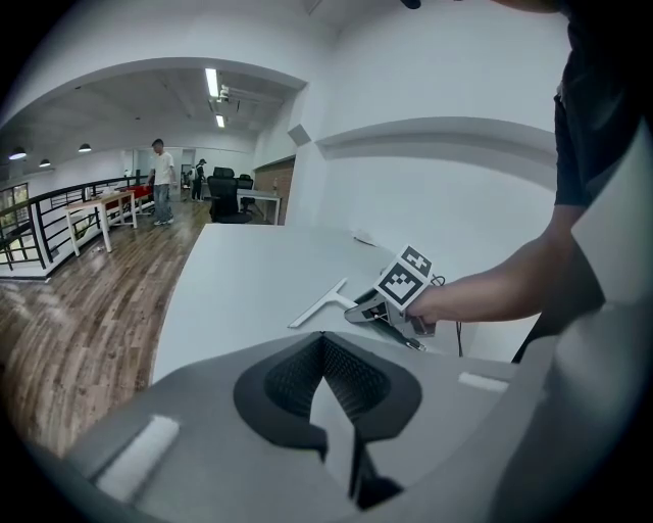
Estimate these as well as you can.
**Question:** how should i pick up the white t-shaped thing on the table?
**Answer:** grip it by the handle

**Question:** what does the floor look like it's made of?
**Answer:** wood planks

**Question:** Camera-to-spot at pixel (281, 329) range, in centimetres?
**Answer:** About 27.5 cm.

**Question:** please estimate depth for the spot at pixel (218, 273)
[centimetres]
**Answer:** Maybe 38.0 cm.

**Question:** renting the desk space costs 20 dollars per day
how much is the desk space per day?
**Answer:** it's 20 dollars per day.

**Question:** Depth reading at the spot at pixel (343, 304), in centimetres?
**Answer:** Approximately 35.9 cm.

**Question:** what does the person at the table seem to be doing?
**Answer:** using a hand-held gripper on a t-shaped tool

